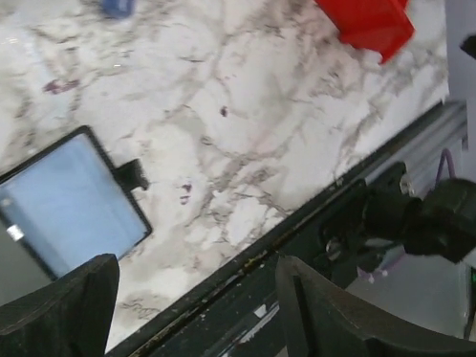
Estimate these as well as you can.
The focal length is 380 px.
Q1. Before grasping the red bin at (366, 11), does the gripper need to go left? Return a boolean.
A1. False

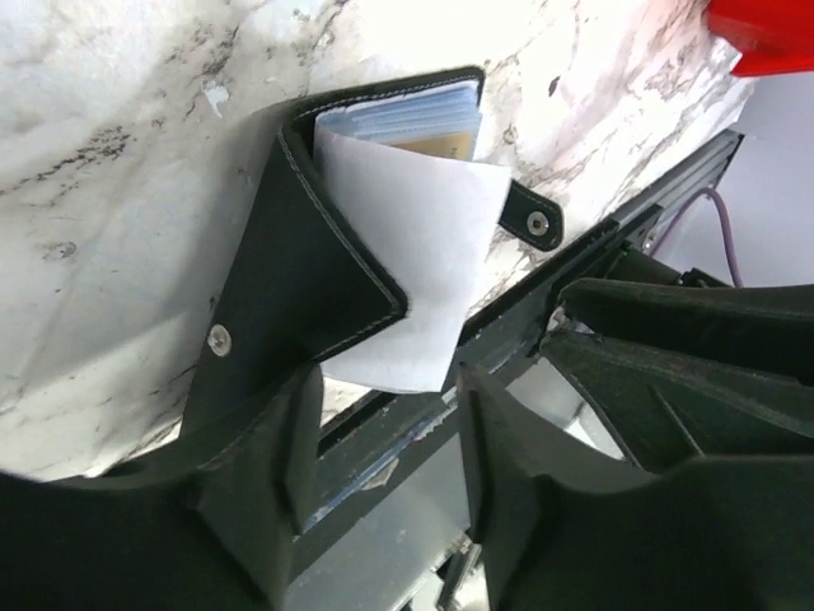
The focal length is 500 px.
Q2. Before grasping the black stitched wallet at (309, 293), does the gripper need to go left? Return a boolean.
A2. True

